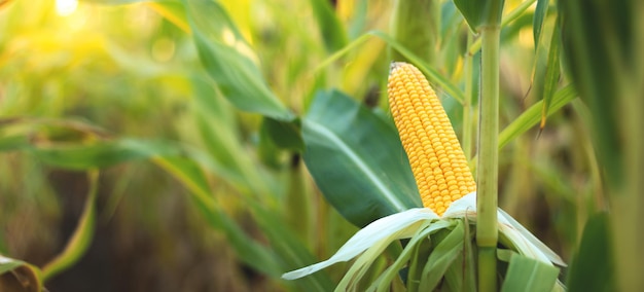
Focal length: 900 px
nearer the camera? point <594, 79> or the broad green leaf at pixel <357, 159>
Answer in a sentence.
In the comparison between point <594, 79> and the broad green leaf at pixel <357, 159>, the closer to the camera is point <594, 79>.
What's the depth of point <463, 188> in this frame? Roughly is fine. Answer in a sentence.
Point <463, 188> is at a depth of 83 centimetres.
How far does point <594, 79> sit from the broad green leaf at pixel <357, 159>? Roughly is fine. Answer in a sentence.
The vector from the broad green leaf at pixel <357, 159> to point <594, 79> has a length of 43 centimetres.
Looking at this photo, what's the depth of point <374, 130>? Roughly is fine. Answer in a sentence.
The photo places point <374, 130> at a depth of 103 centimetres.
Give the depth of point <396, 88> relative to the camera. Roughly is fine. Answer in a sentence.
In camera coordinates, point <396, 88> has a depth of 87 centimetres.
